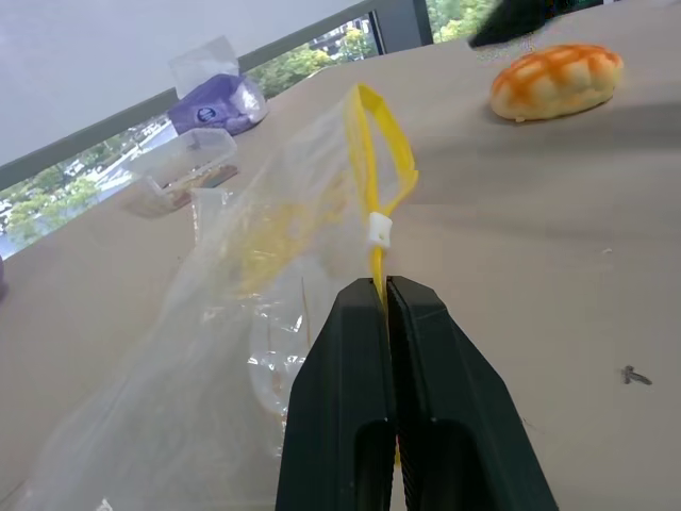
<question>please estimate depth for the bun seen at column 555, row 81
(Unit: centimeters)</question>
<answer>28.3</answer>
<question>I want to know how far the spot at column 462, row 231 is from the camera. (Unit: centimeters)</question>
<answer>22.4</answer>
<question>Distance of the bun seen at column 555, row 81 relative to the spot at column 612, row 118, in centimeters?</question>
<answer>4.4</answer>
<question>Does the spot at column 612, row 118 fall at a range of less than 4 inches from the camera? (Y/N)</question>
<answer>N.</answer>
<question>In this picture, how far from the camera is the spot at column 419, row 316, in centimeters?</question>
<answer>7.5</answer>
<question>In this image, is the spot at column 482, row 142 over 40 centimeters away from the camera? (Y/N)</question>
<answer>N.</answer>
